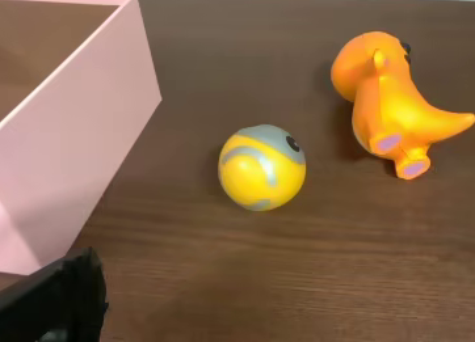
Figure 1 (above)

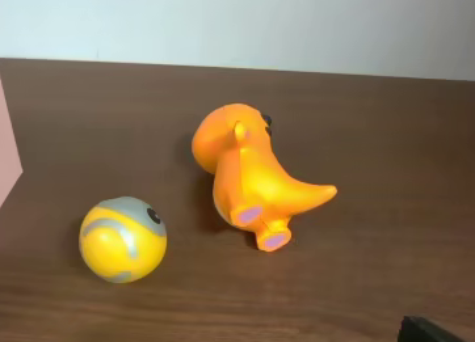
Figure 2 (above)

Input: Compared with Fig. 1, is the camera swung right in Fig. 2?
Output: yes
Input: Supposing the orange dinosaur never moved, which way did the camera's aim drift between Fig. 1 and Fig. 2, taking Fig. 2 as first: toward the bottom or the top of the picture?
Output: the bottom
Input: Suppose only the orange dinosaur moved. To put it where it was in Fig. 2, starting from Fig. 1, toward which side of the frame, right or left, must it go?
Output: left
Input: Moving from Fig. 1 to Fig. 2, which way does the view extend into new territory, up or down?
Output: up
